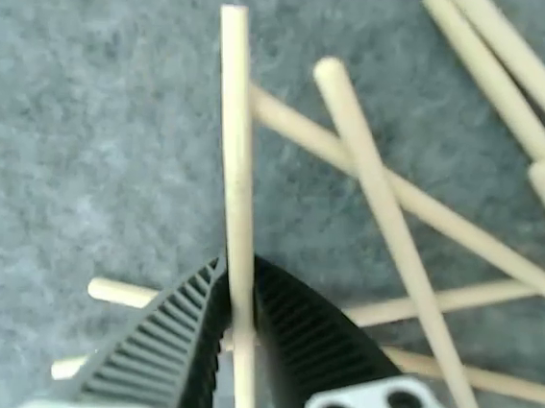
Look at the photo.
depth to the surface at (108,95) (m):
0.12
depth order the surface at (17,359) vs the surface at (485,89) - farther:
surface at (17,359)
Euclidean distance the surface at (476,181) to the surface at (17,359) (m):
0.16
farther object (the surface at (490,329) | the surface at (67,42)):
surface at (490,329)
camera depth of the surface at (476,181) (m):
0.12
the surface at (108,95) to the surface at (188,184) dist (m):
0.03
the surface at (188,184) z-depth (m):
0.12
